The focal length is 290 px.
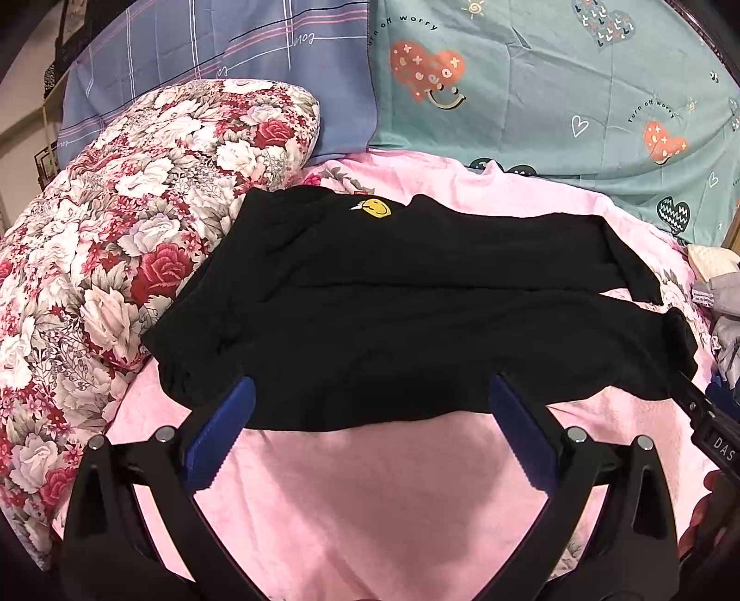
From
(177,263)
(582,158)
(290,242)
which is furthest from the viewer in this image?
(582,158)

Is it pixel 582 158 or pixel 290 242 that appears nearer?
pixel 290 242

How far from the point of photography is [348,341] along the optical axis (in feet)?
0.817

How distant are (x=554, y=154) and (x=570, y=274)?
0.327 meters

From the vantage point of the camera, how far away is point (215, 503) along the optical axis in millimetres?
152

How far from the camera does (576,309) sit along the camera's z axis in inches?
11.24

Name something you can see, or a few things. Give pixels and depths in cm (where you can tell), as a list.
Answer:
- pink bedspread (392,499): 16.8 cm
- floral quilt (115,259)

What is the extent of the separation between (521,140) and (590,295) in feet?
1.193

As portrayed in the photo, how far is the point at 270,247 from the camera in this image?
0.314 metres

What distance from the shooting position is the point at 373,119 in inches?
18.46

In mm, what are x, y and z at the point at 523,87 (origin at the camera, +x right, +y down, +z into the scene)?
(302, -407, 385)

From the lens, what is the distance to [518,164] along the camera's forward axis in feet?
1.629

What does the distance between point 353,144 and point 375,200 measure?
18.2cm

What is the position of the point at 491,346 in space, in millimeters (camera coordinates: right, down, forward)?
(116, 48, 250)

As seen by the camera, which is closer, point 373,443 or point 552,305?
point 373,443

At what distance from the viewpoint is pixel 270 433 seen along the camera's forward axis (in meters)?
0.201

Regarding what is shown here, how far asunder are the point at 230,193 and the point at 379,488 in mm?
361

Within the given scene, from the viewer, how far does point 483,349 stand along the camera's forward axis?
0.248 meters
